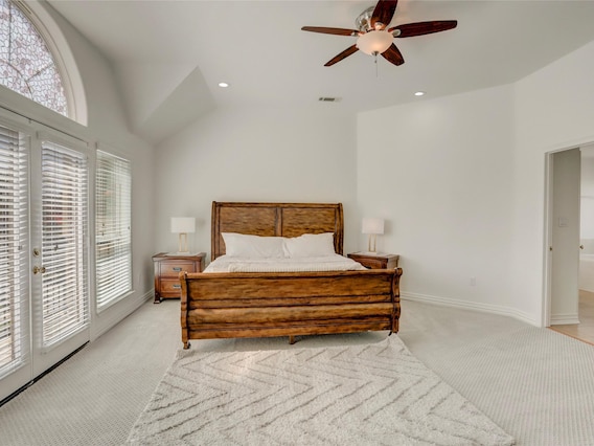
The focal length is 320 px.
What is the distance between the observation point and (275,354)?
2.84m

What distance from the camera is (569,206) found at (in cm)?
369

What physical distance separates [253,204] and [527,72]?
153 inches

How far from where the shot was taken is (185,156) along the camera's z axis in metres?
5.02

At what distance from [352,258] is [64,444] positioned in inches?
145

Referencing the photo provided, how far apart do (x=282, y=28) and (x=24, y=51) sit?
80.9 inches

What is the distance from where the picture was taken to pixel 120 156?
3836 mm

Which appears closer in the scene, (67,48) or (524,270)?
(67,48)

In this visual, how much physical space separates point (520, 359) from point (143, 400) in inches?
120

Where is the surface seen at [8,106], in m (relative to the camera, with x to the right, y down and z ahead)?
(-1.89, -0.77, 2.18)

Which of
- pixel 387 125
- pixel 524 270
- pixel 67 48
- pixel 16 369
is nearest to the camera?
pixel 16 369

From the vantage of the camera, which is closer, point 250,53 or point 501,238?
point 250,53

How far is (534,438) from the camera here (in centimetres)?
175

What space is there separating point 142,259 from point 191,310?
206 centimetres

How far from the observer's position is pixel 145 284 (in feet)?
15.3

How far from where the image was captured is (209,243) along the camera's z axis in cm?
503

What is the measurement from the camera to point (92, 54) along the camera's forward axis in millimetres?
3236

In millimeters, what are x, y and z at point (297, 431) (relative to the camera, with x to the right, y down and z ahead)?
(5, 1192, 1826)

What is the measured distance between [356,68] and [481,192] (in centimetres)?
232

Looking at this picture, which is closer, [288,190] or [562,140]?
[562,140]

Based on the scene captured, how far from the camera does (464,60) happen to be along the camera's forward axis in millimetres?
3313

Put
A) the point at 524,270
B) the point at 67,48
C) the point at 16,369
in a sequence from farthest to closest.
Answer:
the point at 524,270 > the point at 67,48 > the point at 16,369

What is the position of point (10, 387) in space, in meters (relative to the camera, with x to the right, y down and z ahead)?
(-1.91, 1.10, 2.21)
